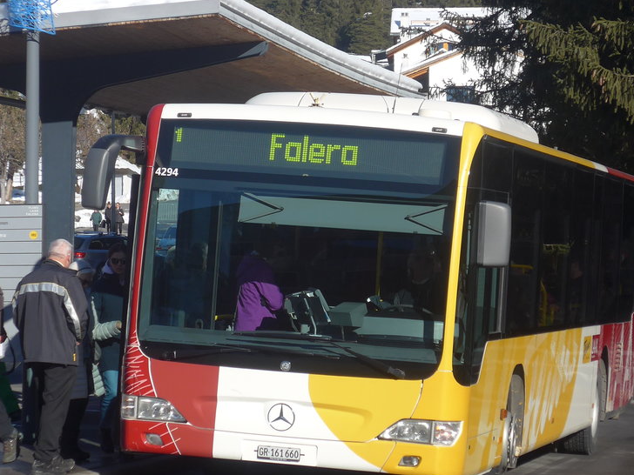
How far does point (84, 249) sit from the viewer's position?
129 feet

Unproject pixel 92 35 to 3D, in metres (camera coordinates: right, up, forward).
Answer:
(-2.51, 2.26, 14.24)

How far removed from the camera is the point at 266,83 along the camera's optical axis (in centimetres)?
1710

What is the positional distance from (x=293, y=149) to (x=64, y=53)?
276 inches

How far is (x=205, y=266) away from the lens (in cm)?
912

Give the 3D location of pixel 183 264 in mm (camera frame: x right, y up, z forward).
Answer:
(-961, -191, 9165)

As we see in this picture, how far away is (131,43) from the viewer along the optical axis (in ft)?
47.1

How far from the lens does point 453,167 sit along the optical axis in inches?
354

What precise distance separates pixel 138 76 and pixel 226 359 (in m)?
6.64

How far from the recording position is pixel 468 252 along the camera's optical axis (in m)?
8.93

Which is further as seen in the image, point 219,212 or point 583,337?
point 583,337

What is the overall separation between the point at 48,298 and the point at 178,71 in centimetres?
577

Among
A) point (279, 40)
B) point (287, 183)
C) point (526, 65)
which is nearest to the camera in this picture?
point (287, 183)

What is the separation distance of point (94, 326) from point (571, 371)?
15.2 feet

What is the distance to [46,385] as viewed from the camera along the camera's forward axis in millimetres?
9494

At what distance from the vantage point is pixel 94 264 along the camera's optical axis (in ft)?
117

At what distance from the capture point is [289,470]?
11.5 metres

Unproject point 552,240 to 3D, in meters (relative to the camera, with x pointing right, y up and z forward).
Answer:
(2.05, -0.03, 11.03)

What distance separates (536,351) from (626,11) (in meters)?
10.6

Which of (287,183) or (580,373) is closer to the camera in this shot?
(287,183)

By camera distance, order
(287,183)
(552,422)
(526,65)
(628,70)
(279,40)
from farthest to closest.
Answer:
(526,65)
(628,70)
(279,40)
(552,422)
(287,183)

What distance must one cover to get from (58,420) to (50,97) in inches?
277

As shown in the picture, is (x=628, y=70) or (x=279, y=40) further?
(x=628, y=70)
